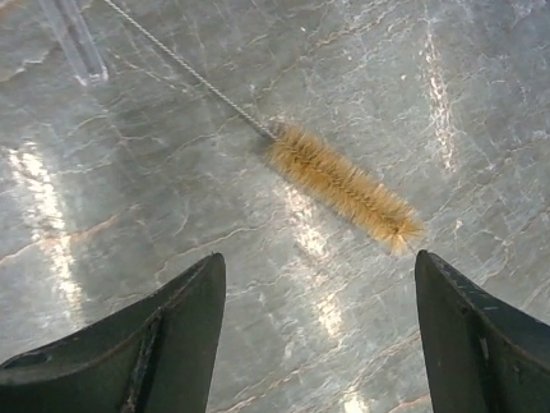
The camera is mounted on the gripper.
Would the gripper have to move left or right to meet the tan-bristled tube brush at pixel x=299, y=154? Left!
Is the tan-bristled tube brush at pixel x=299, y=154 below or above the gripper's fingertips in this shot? The tan-bristled tube brush at pixel x=299, y=154 appears above the gripper's fingertips in the shot.
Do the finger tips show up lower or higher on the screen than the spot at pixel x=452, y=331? The finger tips are higher in the photo.
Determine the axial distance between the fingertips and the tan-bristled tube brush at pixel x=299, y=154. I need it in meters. Estimated 0.095 meters.
